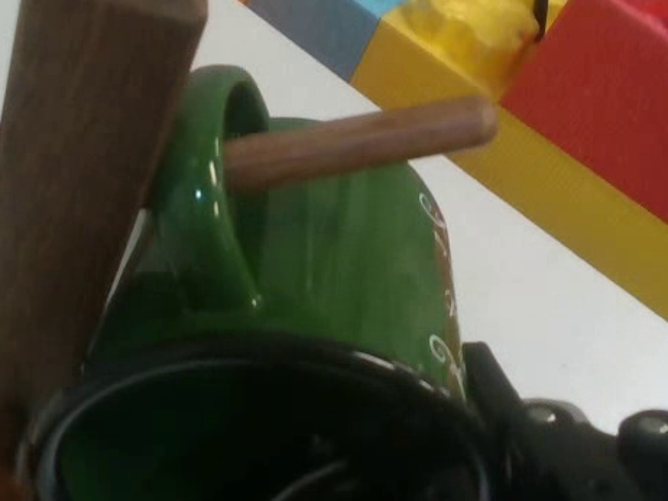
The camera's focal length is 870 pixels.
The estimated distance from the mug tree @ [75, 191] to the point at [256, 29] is 54.2 cm.
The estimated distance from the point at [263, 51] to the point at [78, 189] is 52.3 cm.
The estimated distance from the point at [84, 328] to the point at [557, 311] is 47.2 cm.
